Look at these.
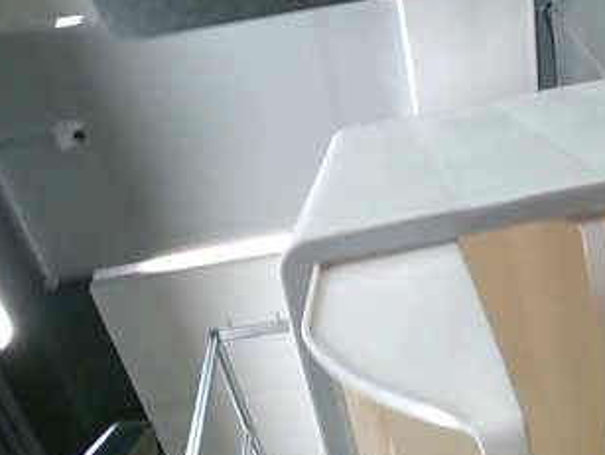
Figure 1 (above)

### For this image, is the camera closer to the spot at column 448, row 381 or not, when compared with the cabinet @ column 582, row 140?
Yep

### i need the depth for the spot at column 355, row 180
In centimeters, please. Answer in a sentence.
Along the camera's viewing axis, the spot at column 355, row 180 is 42.7 cm out.

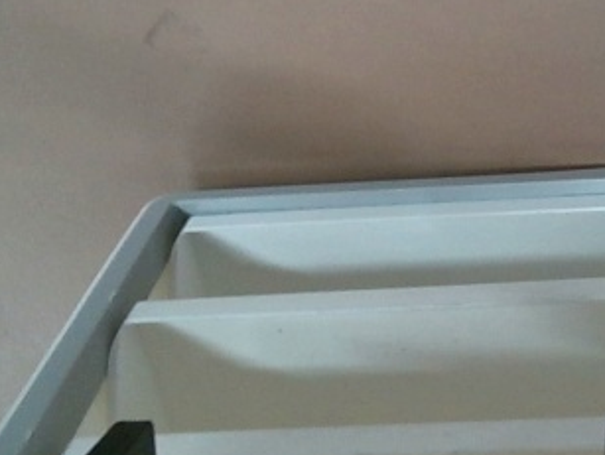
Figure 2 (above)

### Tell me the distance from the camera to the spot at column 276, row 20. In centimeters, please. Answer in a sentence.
The image puts the spot at column 276, row 20 at a depth of 32.6 cm.

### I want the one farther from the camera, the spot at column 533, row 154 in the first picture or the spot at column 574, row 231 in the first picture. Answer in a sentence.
Between the spot at column 533, row 154 in the first picture and the spot at column 574, row 231 in the first picture, the one lying at greater depth is the spot at column 533, row 154 in the first picture.

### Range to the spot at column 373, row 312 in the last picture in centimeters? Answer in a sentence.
The distance between the camera and the spot at column 373, row 312 in the last picture comes out to 28.2 cm.

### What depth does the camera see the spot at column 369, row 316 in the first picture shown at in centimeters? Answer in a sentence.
The image puts the spot at column 369, row 316 in the first picture shown at a depth of 26.9 cm.

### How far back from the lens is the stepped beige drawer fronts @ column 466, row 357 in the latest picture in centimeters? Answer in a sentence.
The estimated depth of the stepped beige drawer fronts @ column 466, row 357 in the latest picture from the camera is 28.9 cm.

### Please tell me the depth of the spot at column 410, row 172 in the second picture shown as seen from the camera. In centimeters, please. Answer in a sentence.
The distance from the camera to the spot at column 410, row 172 in the second picture shown is 35.3 cm.

